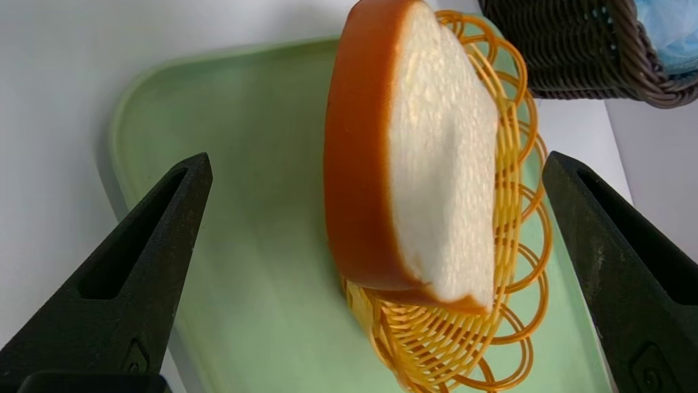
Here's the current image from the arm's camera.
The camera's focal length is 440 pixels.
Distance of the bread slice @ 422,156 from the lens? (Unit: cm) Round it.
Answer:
14 centimetres
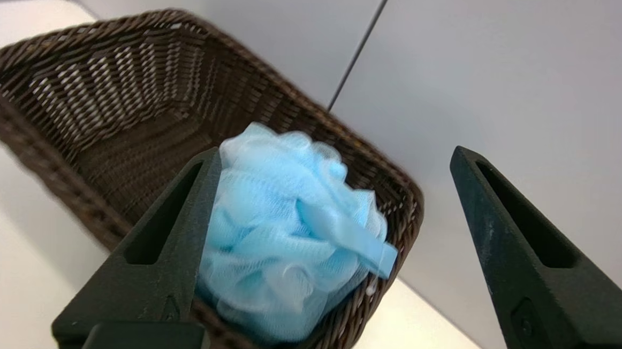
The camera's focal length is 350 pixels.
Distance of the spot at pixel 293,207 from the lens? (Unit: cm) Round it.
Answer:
20 centimetres
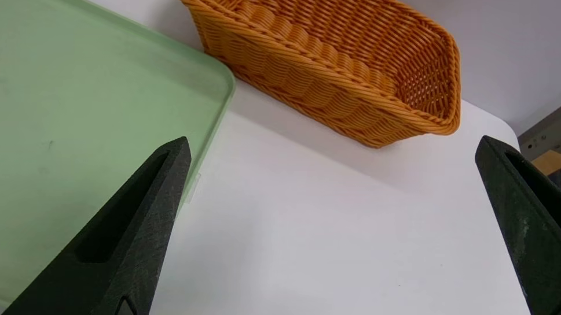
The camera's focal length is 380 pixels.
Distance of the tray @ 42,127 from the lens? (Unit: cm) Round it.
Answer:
30 centimetres
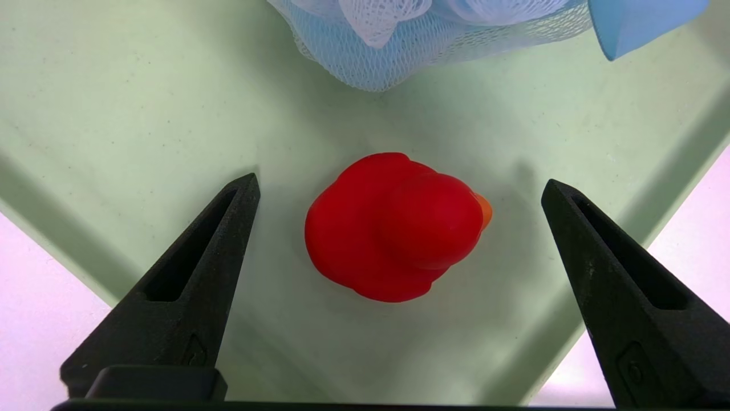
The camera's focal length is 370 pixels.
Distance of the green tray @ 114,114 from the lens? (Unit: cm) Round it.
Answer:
12 centimetres
